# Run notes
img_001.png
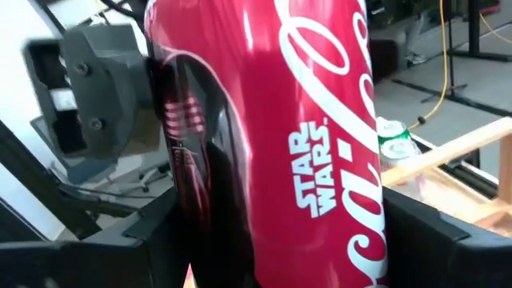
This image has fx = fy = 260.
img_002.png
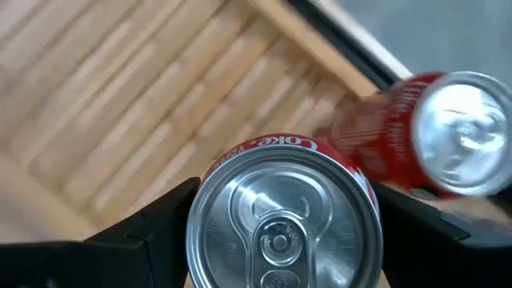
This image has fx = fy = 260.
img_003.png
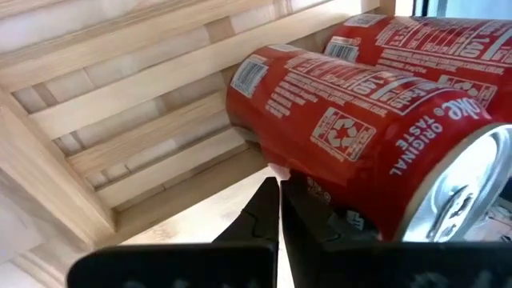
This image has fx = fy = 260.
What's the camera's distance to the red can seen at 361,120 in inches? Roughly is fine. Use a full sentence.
The red can seen at 361,120 is at a depth of 3 in.
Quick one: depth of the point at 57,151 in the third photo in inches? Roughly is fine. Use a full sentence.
The camera sees the point at 57,151 in the third photo at a depth of 5 in.
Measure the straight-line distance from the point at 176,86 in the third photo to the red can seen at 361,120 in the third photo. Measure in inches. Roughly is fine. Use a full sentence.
Between the point at 176,86 in the third photo and the red can seen at 361,120 in the third photo, the distance is 4 in.
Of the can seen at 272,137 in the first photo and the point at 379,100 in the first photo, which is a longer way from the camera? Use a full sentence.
Seen from the camera, of the can seen at 272,137 in the first photo and the point at 379,100 in the first photo the further one is the point at 379,100 in the first photo.
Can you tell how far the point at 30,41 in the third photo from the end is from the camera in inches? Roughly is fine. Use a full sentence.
The camera is separated from the point at 30,41 in the third photo from the end by 5 in.
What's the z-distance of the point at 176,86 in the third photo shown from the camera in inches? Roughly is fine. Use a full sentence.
The point at 176,86 in the third photo shown is at a depth of 6 in.
